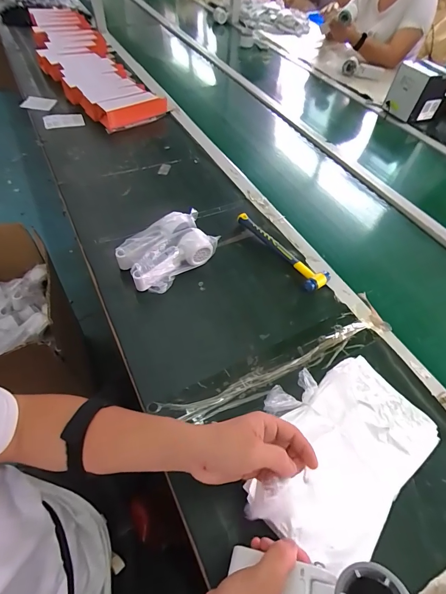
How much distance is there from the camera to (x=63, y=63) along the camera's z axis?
114.5cm

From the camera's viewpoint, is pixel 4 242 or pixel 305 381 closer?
pixel 305 381

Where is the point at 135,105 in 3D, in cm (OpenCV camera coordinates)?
(-26.3, -57.7, 97.0)

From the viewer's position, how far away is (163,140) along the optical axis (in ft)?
3.152

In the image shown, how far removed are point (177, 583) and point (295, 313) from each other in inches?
17.59

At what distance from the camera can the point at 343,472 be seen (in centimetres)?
38.8

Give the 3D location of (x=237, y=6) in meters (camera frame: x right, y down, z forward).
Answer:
(0.076, -1.505, 1.675)

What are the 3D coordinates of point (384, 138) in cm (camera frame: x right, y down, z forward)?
(60.8, -59.7, 121.8)

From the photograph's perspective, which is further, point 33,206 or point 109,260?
point 33,206

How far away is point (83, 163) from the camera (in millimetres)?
855

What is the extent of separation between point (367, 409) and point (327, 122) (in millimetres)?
1717

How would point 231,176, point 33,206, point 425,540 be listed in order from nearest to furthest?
point 425,540 < point 231,176 < point 33,206

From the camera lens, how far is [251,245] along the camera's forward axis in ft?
2.302

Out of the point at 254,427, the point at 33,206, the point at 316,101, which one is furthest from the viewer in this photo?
the point at 33,206

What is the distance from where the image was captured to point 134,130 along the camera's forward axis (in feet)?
3.219

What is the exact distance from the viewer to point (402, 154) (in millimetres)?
1251

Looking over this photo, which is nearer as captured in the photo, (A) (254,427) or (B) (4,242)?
(A) (254,427)

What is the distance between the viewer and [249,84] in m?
1.289

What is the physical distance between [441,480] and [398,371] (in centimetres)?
15.3

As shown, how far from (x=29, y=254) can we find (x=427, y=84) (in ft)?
4.407

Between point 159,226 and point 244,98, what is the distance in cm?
100.7

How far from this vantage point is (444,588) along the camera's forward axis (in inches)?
14.79

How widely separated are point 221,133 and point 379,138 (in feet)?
1.972
